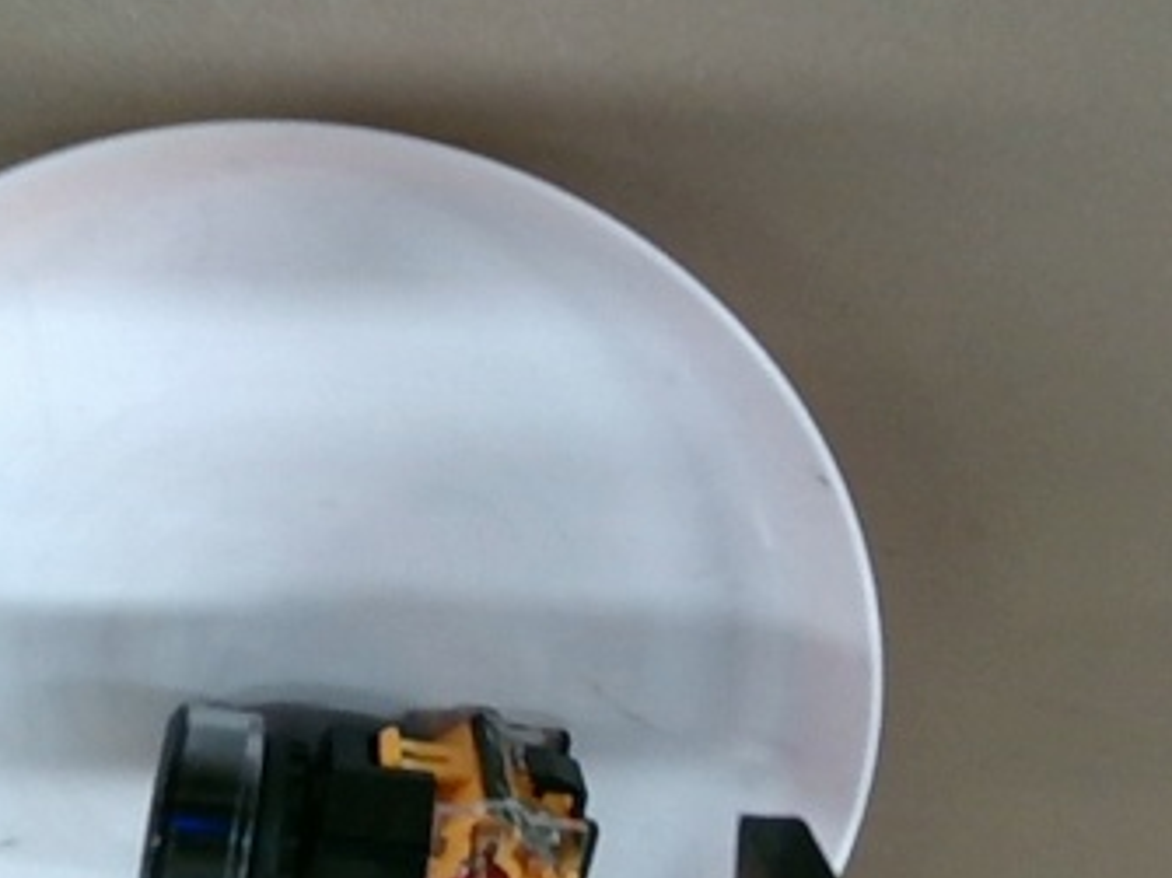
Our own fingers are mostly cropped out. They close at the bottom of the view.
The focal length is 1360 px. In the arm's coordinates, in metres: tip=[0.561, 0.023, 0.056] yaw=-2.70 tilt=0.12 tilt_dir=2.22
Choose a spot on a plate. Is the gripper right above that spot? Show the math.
Plate: at (215, 411)
Spot straight below the gripper: (359, 633)
Offset right in the image: about -0.022 m
Offset up in the image: about 0.039 m
Image right, in the arm's axes = (cos(yaw), sin(yaw)) = (cos(-2.70), sin(-2.70)) = (-0.904, -0.427)
Image up, in the arm's axes = (-sin(yaw), cos(yaw)) = (0.427, -0.904)
Move = offset right * image right + offset up * image up = -0.022 * (-0.904, -0.427) + 0.039 * (0.427, -0.904) = (0.037, -0.026) m
Goal = tip + move = (0.561, 0.023) + (0.037, -0.026) = (0.598, -0.003) m
Length of the move = sqrt(0.037^2 + (-0.026)^2) = 0.045 m
Lined up (within 0.02 m)? 0.045 >= 0.02, so no
